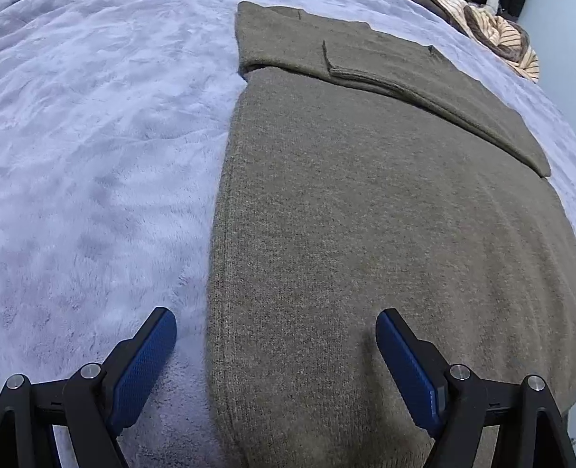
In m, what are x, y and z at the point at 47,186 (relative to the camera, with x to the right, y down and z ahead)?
(-0.138, -0.028, 0.125)

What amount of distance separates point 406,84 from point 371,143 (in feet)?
0.405

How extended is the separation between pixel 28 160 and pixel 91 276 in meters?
0.102

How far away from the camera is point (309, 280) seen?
0.439 feet

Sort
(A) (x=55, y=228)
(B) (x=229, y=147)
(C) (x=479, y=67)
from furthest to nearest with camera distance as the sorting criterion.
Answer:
(C) (x=479, y=67)
(B) (x=229, y=147)
(A) (x=55, y=228)

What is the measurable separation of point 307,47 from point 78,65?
238mm

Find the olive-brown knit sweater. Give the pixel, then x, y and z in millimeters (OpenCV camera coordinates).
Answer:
[367, 217], at (45, -9, 162)

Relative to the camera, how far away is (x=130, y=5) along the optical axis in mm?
268

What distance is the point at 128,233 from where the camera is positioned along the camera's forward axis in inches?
5.15

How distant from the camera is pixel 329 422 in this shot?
0.102 metres

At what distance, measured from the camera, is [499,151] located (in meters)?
0.265

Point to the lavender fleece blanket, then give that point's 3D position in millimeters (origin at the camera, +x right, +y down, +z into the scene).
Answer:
(59,146), at (-147, -57, 141)

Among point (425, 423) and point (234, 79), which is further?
point (234, 79)

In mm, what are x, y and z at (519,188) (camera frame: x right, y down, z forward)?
(243, -47, 233)

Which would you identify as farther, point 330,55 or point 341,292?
point 330,55

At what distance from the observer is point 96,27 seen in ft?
0.771

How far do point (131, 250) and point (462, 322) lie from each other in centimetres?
18.1

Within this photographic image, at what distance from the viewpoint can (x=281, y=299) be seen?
0.414ft

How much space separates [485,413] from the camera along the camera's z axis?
2.06 inches
